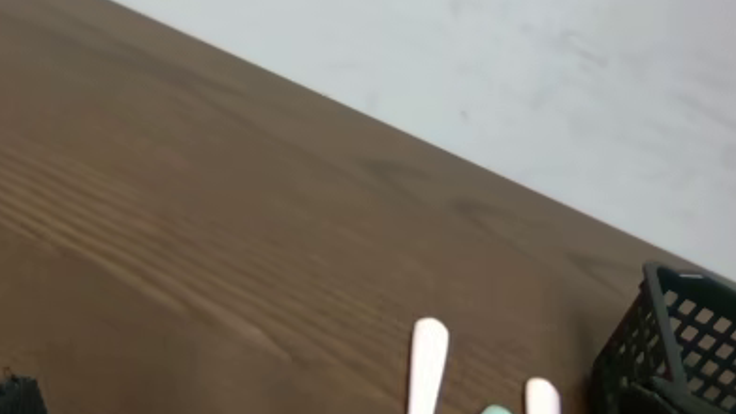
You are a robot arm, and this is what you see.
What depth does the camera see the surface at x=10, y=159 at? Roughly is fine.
14 in

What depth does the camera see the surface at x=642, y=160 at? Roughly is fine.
23 in

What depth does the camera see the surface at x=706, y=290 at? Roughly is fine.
15 in

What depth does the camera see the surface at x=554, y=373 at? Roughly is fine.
16 in

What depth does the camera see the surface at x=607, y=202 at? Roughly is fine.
24 in

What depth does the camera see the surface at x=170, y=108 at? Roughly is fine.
19 in

